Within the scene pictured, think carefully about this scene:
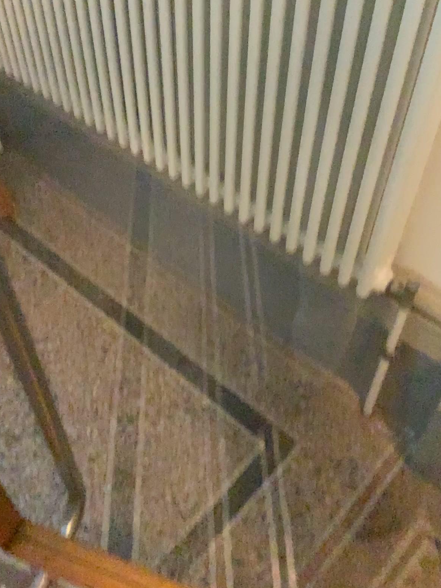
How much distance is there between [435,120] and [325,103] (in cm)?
36

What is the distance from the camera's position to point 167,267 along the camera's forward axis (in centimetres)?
187

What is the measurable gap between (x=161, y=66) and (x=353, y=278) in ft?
1.99

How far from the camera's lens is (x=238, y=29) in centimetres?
107

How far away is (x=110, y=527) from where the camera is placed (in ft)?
4.47

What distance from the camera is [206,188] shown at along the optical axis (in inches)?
57.8

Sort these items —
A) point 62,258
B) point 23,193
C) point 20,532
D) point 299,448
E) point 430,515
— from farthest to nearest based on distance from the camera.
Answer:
point 23,193, point 62,258, point 299,448, point 430,515, point 20,532

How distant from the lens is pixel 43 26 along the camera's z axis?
149cm

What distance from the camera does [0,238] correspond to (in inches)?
74.6

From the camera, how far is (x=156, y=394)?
5.15 feet

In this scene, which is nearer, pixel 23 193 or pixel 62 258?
pixel 62 258

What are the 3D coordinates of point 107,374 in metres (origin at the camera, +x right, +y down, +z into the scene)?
(-0.30, 0.21, 1.61)

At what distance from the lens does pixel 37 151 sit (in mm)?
2122

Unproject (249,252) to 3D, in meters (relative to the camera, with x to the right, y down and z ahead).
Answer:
(0.07, -0.11, 1.56)

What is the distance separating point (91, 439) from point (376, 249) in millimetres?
829

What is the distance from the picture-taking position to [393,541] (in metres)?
1.34

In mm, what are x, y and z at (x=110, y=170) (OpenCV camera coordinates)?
(-340, -382, 1851)

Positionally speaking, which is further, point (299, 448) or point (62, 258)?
point (62, 258)

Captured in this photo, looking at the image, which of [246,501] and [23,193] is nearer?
[246,501]

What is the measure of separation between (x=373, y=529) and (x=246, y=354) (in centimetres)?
53

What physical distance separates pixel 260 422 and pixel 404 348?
41cm

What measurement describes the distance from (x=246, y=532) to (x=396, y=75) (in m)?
1.03

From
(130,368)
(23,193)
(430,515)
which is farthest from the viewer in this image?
(23,193)
